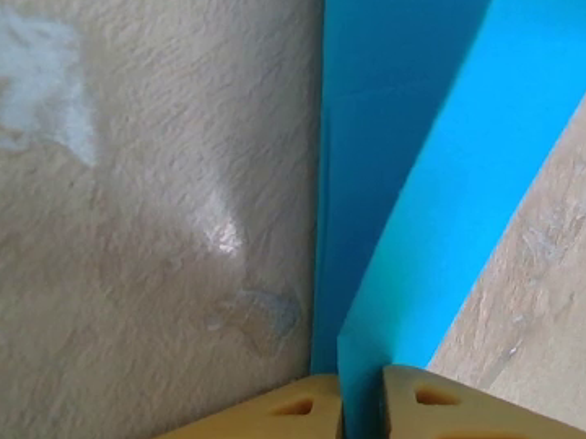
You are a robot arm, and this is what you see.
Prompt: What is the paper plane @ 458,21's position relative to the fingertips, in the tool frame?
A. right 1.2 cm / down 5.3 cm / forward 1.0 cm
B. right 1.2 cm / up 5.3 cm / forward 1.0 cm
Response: B

